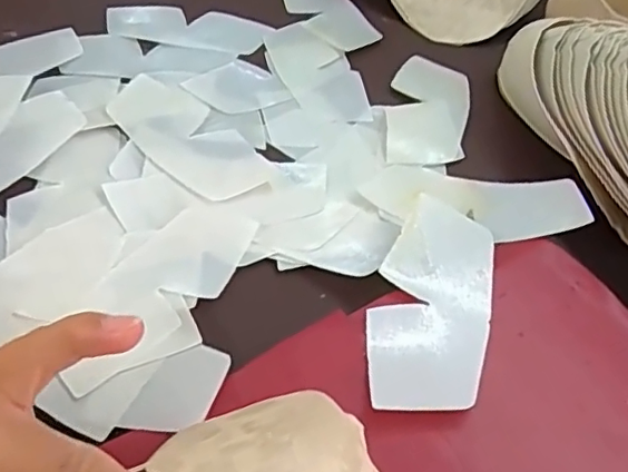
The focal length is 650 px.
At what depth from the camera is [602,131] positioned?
391 millimetres

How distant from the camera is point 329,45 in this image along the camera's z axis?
0.521 meters

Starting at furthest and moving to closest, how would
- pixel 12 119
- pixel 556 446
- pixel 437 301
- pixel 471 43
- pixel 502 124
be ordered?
pixel 471 43 → pixel 502 124 → pixel 12 119 → pixel 437 301 → pixel 556 446

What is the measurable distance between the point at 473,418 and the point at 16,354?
186mm

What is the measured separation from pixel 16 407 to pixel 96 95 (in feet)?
1.016

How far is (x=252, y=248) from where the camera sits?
37.1 centimetres

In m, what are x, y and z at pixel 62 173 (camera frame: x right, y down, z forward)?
(-0.157, -0.039, 0.403)

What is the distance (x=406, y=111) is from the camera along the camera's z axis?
466 millimetres

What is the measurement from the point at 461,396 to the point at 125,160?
0.252 metres

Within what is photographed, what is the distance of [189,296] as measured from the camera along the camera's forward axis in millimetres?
344

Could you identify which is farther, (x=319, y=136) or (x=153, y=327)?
(x=319, y=136)

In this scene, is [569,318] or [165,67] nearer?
[569,318]

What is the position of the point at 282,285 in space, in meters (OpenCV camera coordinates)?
(-0.017, 0.027, 0.355)

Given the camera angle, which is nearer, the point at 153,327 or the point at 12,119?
the point at 153,327

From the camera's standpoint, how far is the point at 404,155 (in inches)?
17.16

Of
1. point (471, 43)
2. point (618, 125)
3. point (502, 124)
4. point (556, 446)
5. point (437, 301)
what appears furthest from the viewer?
point (471, 43)

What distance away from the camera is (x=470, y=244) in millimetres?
356

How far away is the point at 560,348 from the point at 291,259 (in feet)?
0.490

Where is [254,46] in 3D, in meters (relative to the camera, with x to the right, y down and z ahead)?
(-0.048, -0.153, 0.520)

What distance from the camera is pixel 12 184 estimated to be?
0.389 m

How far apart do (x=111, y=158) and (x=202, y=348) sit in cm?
16.1

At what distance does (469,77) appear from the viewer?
505mm

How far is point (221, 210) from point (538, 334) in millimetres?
192
